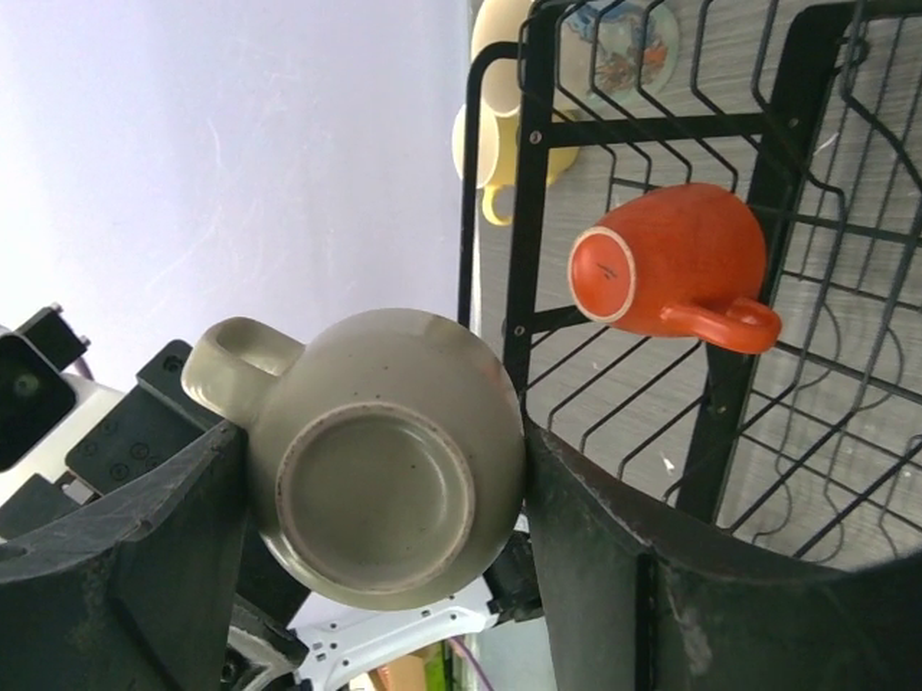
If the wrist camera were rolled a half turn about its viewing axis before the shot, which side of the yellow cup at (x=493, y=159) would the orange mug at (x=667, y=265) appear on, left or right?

left

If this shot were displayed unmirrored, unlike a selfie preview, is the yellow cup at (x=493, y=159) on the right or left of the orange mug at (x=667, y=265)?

left

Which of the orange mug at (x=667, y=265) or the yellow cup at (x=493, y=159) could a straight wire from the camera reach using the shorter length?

the orange mug

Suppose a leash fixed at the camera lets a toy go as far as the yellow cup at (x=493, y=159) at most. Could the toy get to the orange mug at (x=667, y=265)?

yes

